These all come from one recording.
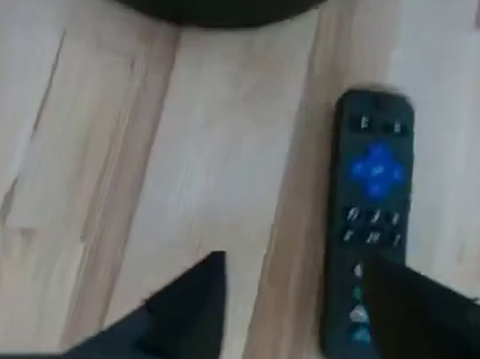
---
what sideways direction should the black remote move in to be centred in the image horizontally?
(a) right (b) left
b
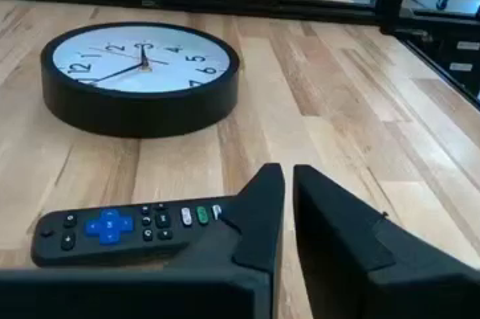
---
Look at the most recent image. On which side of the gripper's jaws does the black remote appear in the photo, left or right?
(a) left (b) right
a
